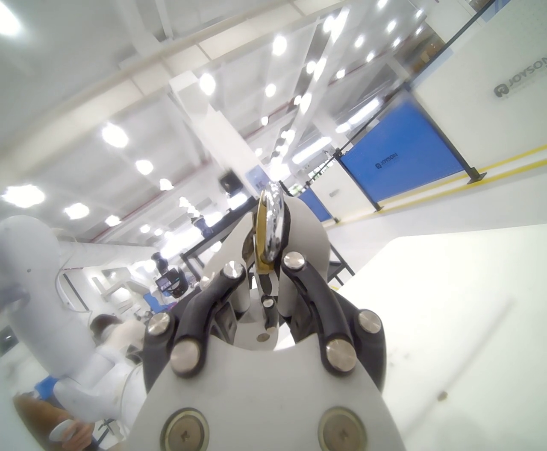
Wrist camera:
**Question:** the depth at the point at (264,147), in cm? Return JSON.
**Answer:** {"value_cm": 565.1}

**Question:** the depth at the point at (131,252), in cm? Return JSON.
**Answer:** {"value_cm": 524.3}

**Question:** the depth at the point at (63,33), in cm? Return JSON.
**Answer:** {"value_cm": 162.8}

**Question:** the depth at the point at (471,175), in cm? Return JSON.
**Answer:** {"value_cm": 188.4}

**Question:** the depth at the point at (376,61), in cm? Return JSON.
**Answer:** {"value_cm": 464.7}

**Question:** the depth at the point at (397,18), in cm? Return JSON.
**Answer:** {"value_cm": 386.8}

